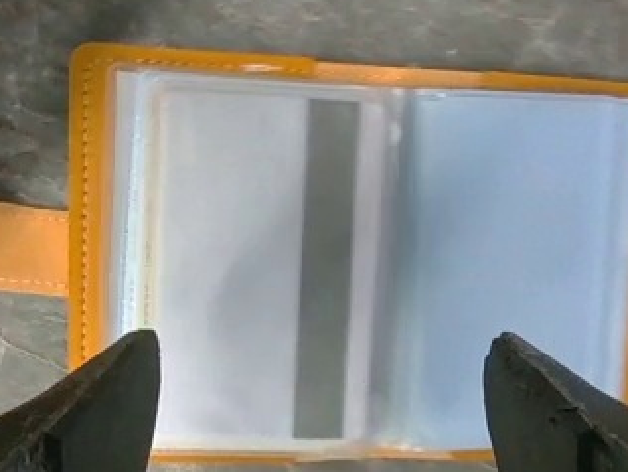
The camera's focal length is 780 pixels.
**If you measured straight from the point at x=437, y=212 to the point at x=64, y=170 with a ruler, what would you get? A rough figure will do. Spell it out.**
Ninety-four millimetres.

**Is the separation between the card holder at x=374, y=267 and the camera under 400 millimetres? Write 1 for yes and 0 for no. Write can't see it for anything that's not in the picture.**
1

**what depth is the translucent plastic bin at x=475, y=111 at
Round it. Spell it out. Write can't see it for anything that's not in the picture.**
can't see it

**Estimate the distance between the camera and the point at x=279, y=182. A rough figure will do. Spell it out.**
One hundred ninety-five millimetres.

